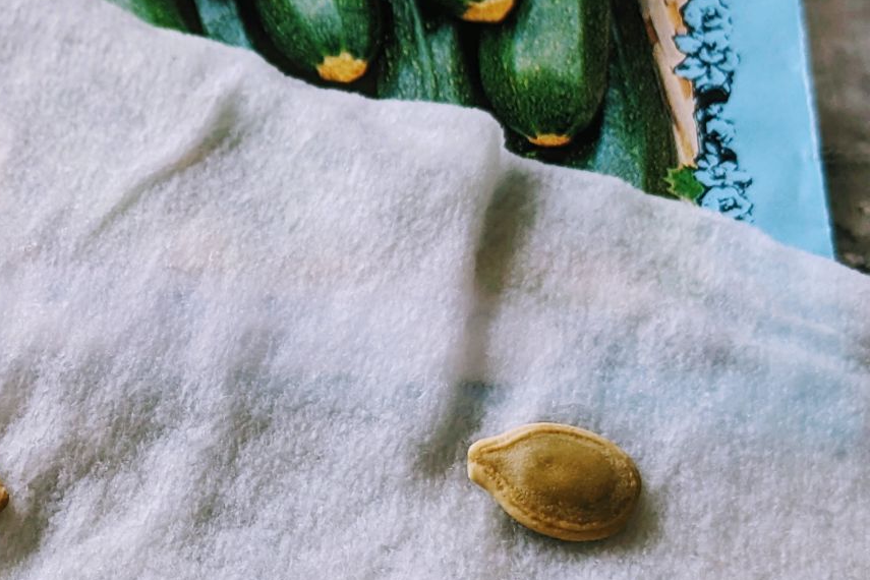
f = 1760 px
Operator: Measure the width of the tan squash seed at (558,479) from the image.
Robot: 0.3 inches.
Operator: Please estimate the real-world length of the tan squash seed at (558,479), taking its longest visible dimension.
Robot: 0.5 inches.
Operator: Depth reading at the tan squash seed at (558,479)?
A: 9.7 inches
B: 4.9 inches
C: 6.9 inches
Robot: B
